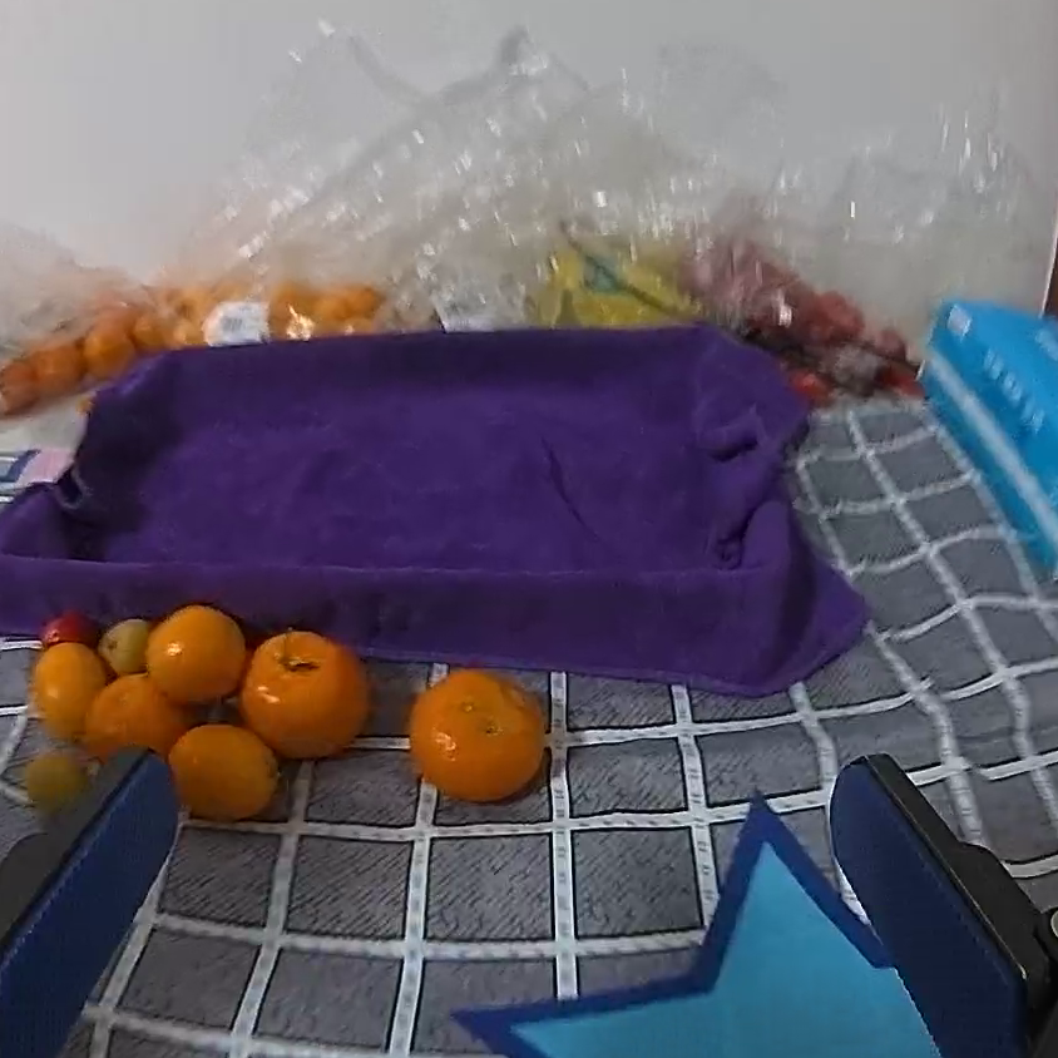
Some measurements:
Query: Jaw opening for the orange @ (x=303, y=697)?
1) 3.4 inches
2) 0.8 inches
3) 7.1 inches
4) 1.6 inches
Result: 4
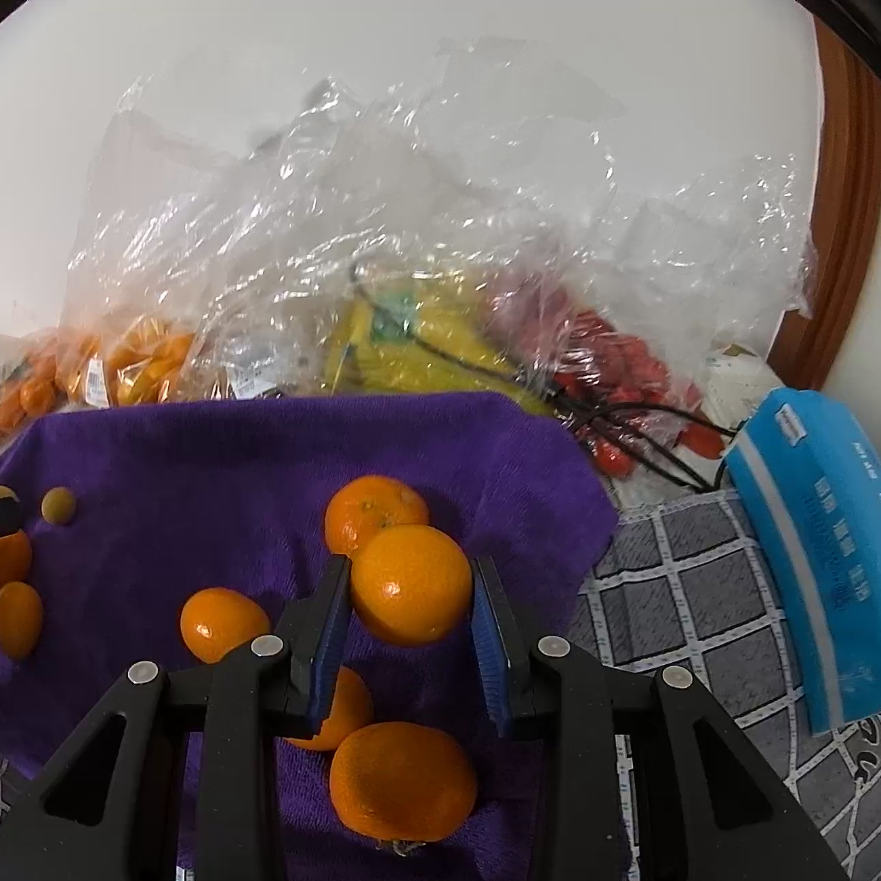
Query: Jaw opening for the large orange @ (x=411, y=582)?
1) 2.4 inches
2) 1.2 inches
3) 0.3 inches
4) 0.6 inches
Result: 2
